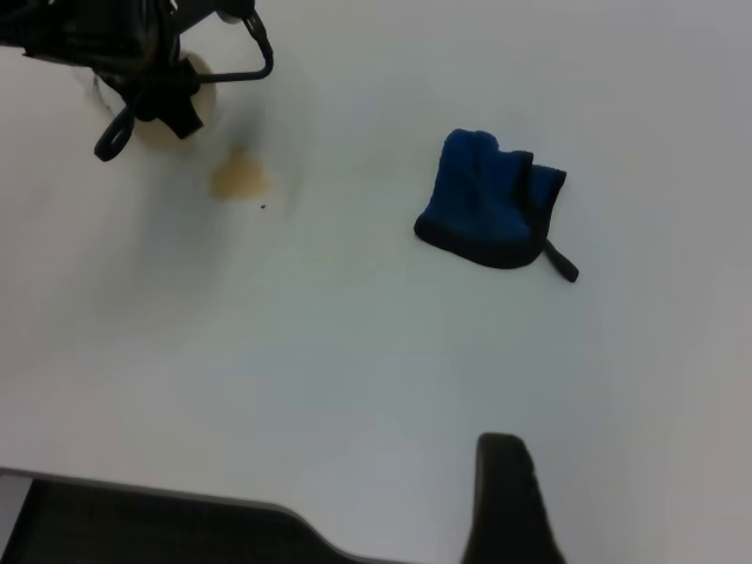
- gripper aperture needed for the stain at (239, 179)?
A. 1.0 inches
B. 1.8 inches
C. 0.5 inches
- B
